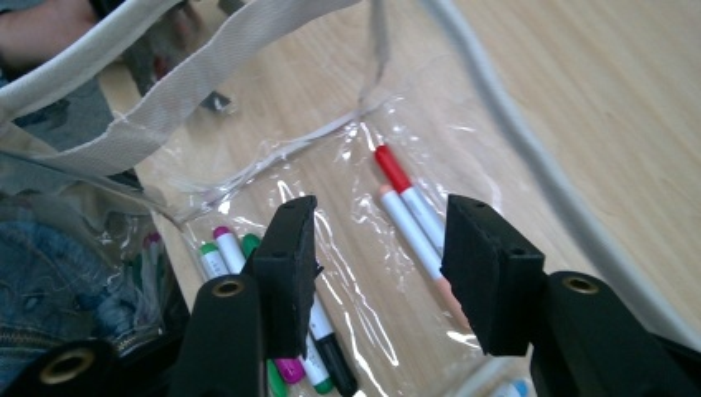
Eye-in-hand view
<question>Give the depth of the point at column 483, row 141 relative to the camera.</question>
<answer>Approximately 33.2cm.</answer>
<question>how much further is the point at column 22, row 364 than the point at column 300, row 240 from the cam</question>
<answer>Roughly 14.3cm.</answer>
<question>distance camera the point at column 60, row 336</question>
<answer>Maybe 25.6cm.</answer>
<question>Give the 3D distance separating the point at column 58, row 298 and the point at column 597, row 177.</question>
<answer>My estimate is 46.6cm.</answer>
<question>How far off is the point at column 60, row 336 from the point at column 210, row 50?</question>
<answer>About 23.4cm, straight-line.</answer>
<question>distance camera the point at column 597, row 177</question>
<answer>It's about 32.1cm away.</answer>
<question>I want to know how far the point at column 58, row 298 is from the camera.</question>
<answer>28.3cm, roughly.</answer>
<question>how far apart the point at column 22, row 364 and the point at column 300, row 240</question>
<answer>Estimated: 25.8cm.</answer>
